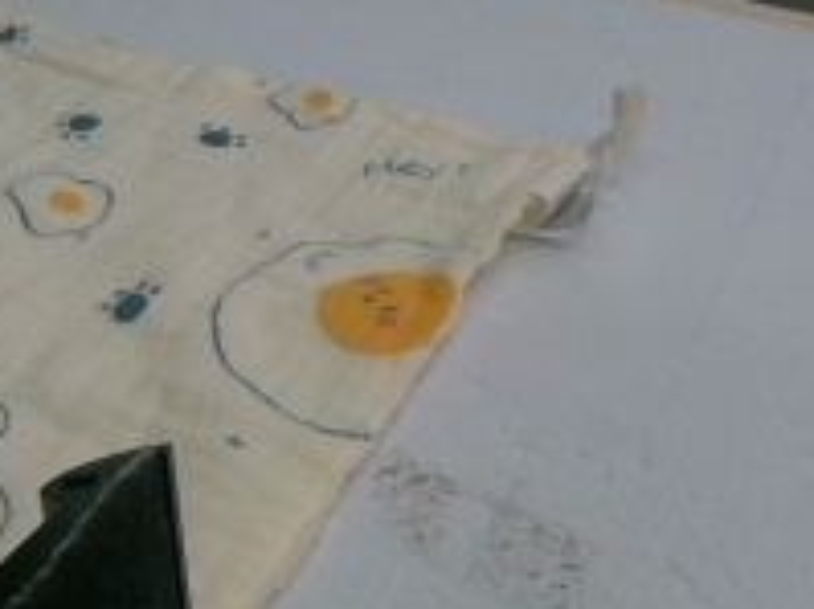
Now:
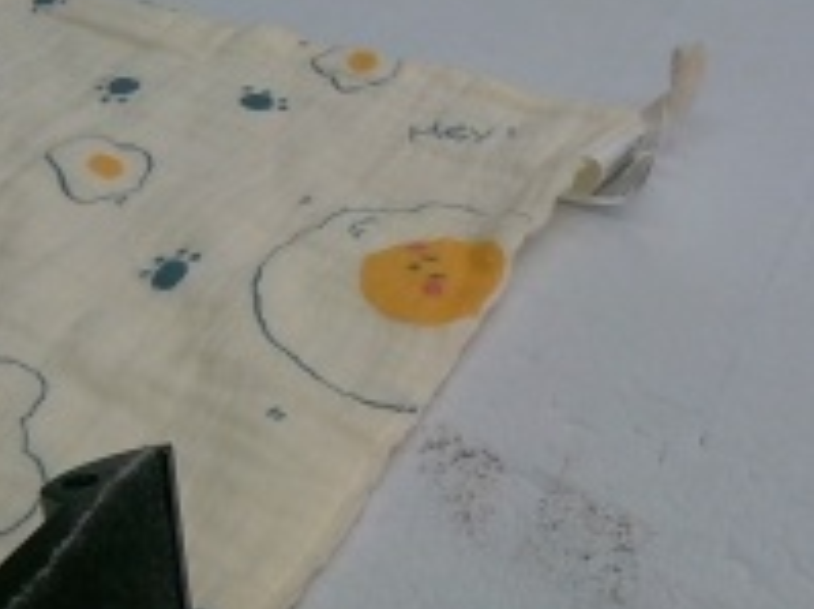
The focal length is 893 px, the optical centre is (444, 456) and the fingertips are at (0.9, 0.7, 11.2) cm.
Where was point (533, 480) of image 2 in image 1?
[484, 502]
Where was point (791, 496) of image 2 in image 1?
[728, 514]
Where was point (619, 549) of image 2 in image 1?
[566, 567]
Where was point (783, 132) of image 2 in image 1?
[720, 168]
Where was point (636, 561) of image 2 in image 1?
[581, 579]
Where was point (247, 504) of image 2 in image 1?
[207, 529]
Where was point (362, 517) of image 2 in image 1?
[318, 540]
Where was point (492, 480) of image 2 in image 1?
[444, 503]
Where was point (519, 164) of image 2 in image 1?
[469, 199]
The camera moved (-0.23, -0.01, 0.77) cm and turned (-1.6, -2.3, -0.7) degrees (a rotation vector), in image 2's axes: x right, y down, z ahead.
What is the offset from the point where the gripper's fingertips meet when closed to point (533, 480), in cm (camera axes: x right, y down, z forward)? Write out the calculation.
Match in image 1: (484, 502)
Lens distortion: small, but the point shifts too little to triangulate reliably
Depth by eye ≈ 17.9 cm
Right of the camera = (x − centre x) × depth / focal length = (533 − 444) × 17.9 / 893 = 1.8 cm
Down from the camera = (y − centre y) × depth / focal length = (480 − 456) × 17.9 / 893 = 0.5 cm
From the fingertips = (right, down, depth) − fingertips = (1.8, 0.5, 17.9) − (0.9, 0.7, 11.2) = (0.9, -0.2, 6.7) cm
Between the fingers? no
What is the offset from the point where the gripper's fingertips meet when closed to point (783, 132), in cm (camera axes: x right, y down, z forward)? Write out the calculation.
Match in image 1: (720, 168)
Lens distortion: small
With the camera's turn undone = (720, 168) rotated by (1.6, 2.3, 0.7) degrees = (766, 140)
Shift in x = 766 − 783 = -17 px
Pixels from centre = 766 − 444 = 322 px
Depth = (focal length × move right − pixels from centre × move ahead) / shift = (893 × (-0.23) − 322 × 0.77) / (-17) = (-205.39 − 247.94) / (-17) = -453.33 / (-17) = 26.7 cm
Right of the camera = (x − centre x) × depth / focal length = (783 − 444) × 26.7 / 893 = 10.1 cm
Down from the camera = (y − centre y) × depth / focal length = (132 − 456) × 26.7 / 893 = -9.7 cm
From the fingertips = (right, down, depth) − fingertips = (10.1, -9.7, 26.7) − (0.9, 0.7, 11.2) = (9.2, -10.4, 15.5) cm
Between the fingers? no
